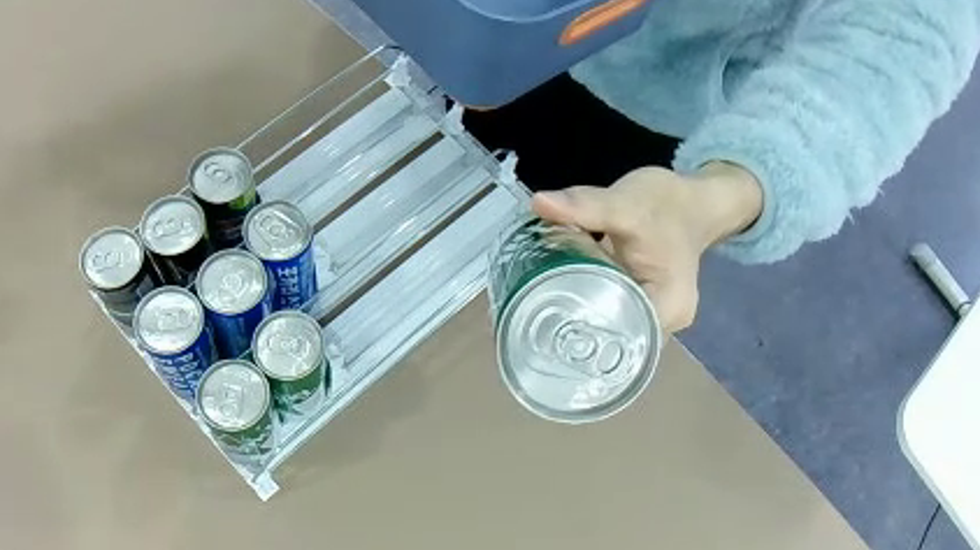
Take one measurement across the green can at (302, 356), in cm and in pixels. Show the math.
True size ≈ 4.4 cm
Endpoints: (266, 373), (323, 347)
Size in pixels = √((323 - 266)² + (373 - 347)²) = 63 px
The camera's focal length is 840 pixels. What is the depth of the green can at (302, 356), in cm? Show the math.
Distance = focal length · true size / size in pixels = 840 · 4.4 / 63 = 58.7 cm
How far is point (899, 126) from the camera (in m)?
0.484
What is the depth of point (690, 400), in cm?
74.0
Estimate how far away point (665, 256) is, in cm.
43.6
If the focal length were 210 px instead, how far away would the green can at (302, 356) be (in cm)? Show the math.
Distance = focal length · true size / size in pixels = 210 · 4.4 / 63 = 14.7 cm
